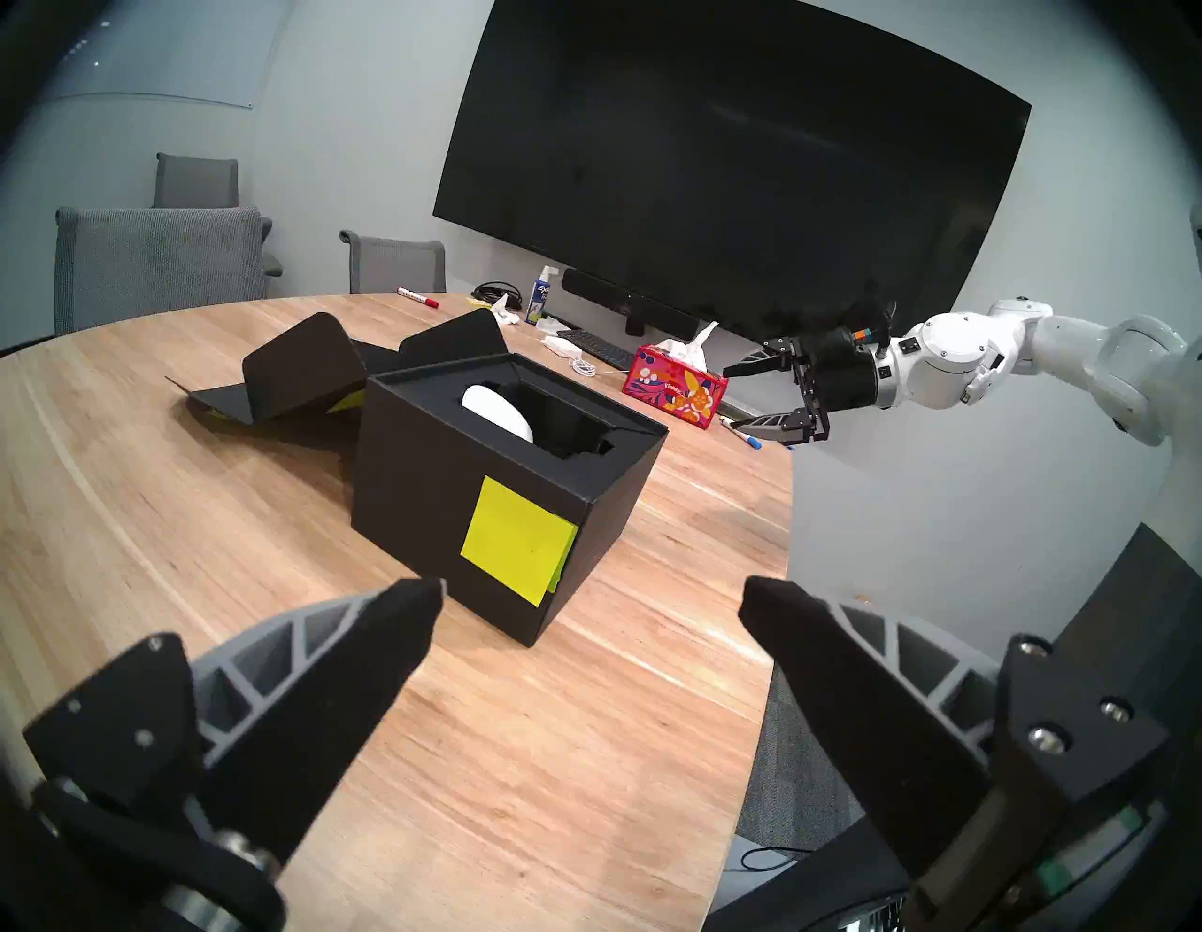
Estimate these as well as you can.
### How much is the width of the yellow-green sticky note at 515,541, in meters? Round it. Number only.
0.08

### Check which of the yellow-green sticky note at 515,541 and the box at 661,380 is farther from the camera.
box

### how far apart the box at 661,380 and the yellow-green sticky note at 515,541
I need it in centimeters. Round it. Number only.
81

